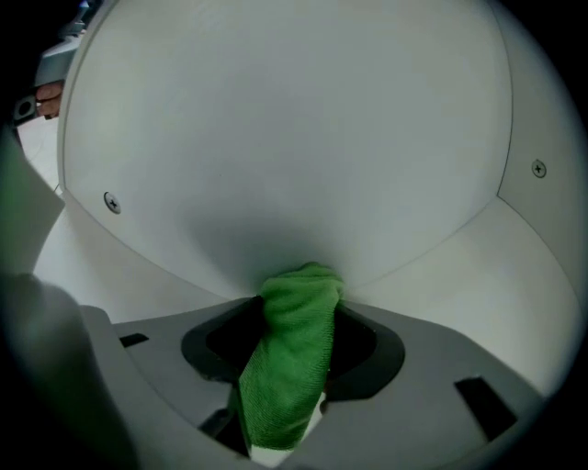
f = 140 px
Tell me the distance between the camera and point 312,235. Roughly is fine. Answer in a sentence. Answer: From the look of it, point 312,235 is 87 mm from the camera.
Report the depth value at point 350,315. Roughly is fine. Answer in a sentence. Answer: The camera sees point 350,315 at a depth of 67 mm.
Please report the distance between the lens and point 284,208. Roughly is fine. Answer in a sentence. Answer: In this image, the depth of point 284,208 is roughly 76 mm.
Quick one: depth of point 266,338? Roughly is fine. Answer in a sentence. Answer: From the look of it, point 266,338 is 83 mm from the camera.
